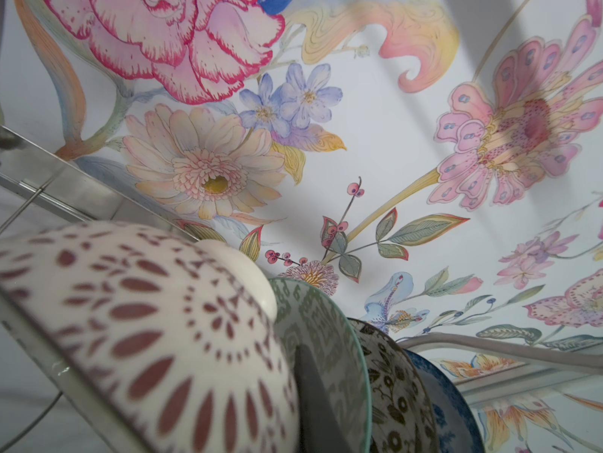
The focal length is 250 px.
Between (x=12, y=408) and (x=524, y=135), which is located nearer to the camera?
(x=12, y=408)

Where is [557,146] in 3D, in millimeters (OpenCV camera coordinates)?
(233, -69, 254)

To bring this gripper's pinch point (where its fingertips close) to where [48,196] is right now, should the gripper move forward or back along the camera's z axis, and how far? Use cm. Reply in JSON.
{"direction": "forward", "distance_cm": 3.6}

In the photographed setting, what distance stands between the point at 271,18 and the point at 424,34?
4.25 inches

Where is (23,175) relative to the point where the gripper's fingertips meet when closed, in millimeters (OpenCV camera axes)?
(-139, -71, 24)

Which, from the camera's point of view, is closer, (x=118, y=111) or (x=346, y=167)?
(x=118, y=111)

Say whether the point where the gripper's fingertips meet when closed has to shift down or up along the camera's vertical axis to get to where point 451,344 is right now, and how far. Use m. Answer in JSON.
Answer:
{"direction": "down", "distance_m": 0.062}

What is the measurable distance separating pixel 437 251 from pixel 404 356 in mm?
197

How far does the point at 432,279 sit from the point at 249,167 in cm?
29.5

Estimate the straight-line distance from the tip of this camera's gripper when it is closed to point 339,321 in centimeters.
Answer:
4.8

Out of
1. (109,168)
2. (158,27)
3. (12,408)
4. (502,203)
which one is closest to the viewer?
(12,408)

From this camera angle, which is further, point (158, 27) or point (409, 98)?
point (409, 98)

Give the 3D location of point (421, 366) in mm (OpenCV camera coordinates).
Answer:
(103, 114, 239)

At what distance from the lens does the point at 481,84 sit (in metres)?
0.209

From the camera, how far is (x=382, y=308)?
408 mm

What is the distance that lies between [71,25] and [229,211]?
170 mm

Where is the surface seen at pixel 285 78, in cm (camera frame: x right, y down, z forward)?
(-1.3, -10.4, 18.5)

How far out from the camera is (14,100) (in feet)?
0.529

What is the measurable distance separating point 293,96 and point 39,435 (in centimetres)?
24.1

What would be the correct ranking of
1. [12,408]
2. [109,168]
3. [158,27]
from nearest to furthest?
[12,408] < [158,27] < [109,168]

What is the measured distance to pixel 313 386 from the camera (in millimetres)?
74

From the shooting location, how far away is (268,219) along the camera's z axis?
0.873 feet

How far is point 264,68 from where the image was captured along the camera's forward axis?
178 millimetres

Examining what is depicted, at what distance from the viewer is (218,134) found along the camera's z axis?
0.202m

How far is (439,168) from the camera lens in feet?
0.837

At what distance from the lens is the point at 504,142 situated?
0.245 metres

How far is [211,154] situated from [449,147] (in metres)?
0.214
